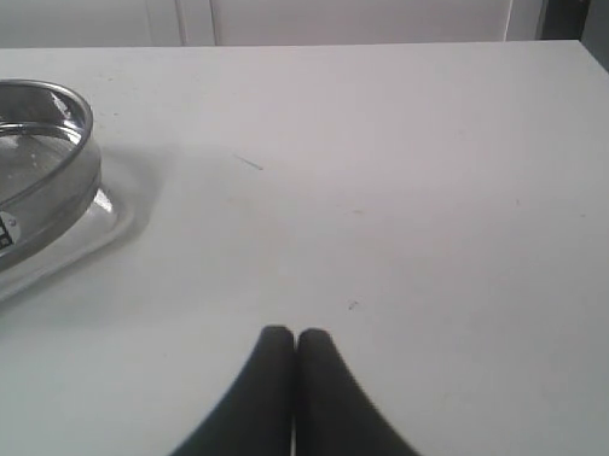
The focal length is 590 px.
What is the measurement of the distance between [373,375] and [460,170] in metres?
0.212

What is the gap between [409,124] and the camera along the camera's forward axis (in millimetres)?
533

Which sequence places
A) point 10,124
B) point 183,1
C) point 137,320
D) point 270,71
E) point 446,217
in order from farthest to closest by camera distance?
point 183,1 → point 270,71 → point 10,124 → point 446,217 → point 137,320

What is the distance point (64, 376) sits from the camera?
1.087 feet

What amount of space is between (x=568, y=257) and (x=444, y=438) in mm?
162

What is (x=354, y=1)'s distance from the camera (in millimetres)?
932

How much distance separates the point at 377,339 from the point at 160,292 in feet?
0.461

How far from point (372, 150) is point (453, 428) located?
0.263 meters

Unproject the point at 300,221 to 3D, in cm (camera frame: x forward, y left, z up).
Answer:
(43.0, 0.3, 0.5)

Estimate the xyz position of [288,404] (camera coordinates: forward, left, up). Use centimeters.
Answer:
(9.1, 0.2, -2.7)

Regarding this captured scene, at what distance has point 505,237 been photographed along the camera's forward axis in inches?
15.98

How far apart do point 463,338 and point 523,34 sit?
0.755 metres

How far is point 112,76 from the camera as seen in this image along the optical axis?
650 millimetres

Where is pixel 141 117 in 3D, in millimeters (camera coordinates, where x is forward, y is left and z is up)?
(570, 157, 107)

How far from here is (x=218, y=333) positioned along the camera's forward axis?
350 mm

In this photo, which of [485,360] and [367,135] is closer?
[485,360]

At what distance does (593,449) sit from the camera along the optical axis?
0.284 meters

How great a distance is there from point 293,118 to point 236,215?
150 millimetres

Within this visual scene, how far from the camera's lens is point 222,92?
60.5 cm

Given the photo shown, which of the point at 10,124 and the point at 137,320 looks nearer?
the point at 137,320

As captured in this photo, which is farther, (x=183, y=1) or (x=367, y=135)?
(x=183, y=1)

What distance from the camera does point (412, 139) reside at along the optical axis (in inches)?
20.15

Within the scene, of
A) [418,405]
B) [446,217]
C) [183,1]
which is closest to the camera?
[418,405]
